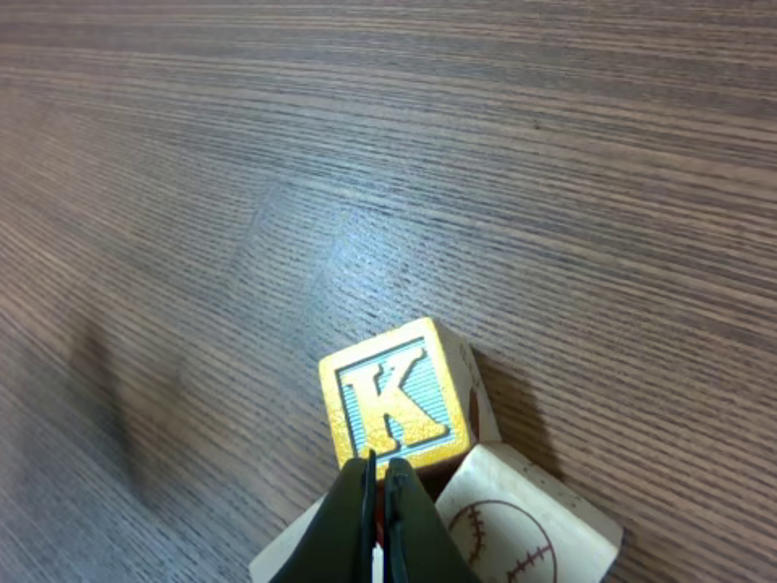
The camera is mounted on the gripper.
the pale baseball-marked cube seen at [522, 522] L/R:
right
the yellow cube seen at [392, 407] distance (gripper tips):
19 millimeters
